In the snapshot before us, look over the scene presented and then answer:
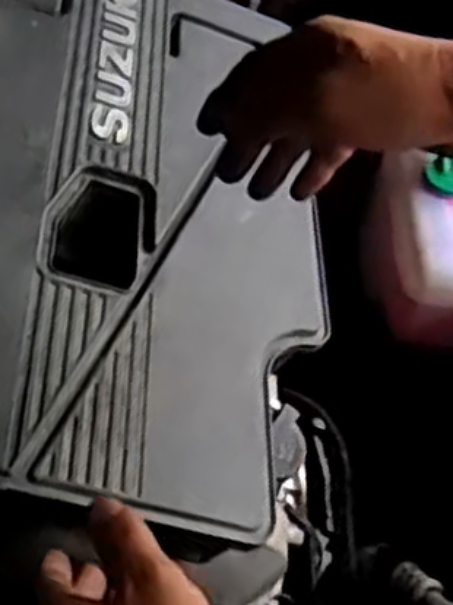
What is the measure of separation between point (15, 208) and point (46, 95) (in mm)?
102

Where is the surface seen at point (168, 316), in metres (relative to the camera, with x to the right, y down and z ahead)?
(-0.036, 0.008, 0.591)

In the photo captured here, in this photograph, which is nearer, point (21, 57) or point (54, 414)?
point (54, 414)

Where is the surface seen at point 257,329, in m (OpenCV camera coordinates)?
(0.019, 0.017, 0.621)

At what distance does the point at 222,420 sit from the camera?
0.585 m

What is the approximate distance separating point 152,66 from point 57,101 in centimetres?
10.3

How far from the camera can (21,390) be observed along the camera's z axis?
51.6cm

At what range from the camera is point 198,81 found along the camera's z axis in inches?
27.82

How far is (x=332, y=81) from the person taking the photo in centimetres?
43.8

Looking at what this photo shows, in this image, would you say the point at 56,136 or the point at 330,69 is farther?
the point at 56,136

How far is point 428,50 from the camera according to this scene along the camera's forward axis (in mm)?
427

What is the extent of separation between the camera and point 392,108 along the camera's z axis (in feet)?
1.408

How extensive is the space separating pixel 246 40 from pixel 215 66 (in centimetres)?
6.7

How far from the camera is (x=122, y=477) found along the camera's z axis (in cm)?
52.0

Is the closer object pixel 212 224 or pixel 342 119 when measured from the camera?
pixel 342 119

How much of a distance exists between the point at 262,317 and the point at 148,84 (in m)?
0.200

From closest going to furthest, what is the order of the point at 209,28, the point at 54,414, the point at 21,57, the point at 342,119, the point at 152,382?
1. the point at 342,119
2. the point at 54,414
3. the point at 152,382
4. the point at 21,57
5. the point at 209,28

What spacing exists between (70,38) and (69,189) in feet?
0.473

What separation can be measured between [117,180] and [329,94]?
0.227 metres

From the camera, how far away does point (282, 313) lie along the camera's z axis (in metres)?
0.636

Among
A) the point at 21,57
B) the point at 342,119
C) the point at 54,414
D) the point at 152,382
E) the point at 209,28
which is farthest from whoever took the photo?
the point at 209,28

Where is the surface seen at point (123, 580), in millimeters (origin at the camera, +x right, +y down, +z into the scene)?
(-42, 111, 389)

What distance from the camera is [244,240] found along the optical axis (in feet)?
2.095
